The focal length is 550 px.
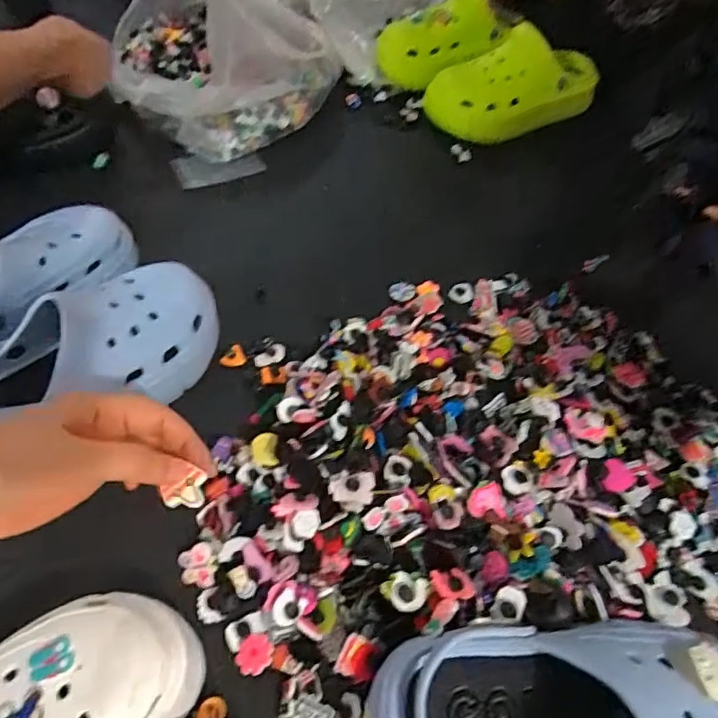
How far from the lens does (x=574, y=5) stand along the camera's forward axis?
0.767 metres

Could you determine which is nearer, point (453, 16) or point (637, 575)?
point (637, 575)

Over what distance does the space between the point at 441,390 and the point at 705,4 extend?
0.612 m

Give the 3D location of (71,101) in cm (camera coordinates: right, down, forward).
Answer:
(-35.5, -31.9, 67.5)

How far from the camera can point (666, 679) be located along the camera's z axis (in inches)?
12.85

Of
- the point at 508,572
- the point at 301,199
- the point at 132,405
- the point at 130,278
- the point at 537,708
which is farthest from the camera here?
the point at 301,199

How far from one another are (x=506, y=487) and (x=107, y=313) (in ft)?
1.213

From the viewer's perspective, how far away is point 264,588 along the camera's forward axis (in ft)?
1.397

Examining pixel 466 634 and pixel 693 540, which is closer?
pixel 466 634

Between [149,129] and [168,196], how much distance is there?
9.4 centimetres

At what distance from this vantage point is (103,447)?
27.4cm

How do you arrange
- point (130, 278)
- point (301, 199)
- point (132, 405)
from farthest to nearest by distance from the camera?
1. point (301, 199)
2. point (130, 278)
3. point (132, 405)

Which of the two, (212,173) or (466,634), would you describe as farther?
(212,173)

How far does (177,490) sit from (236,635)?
18.4cm

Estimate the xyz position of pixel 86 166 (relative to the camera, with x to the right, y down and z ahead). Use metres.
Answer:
(-0.358, -0.252, 0.717)

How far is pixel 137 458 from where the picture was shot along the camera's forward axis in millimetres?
283

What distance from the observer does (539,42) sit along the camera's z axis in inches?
29.72

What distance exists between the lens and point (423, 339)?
54.6cm

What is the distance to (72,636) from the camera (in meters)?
0.347

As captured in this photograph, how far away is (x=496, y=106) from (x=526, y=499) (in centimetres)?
55.1

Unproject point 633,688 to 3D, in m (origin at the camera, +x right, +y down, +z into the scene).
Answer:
(0.158, 0.190, 0.315)

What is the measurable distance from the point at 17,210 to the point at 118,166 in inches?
5.38

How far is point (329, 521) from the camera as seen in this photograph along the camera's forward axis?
0.432m
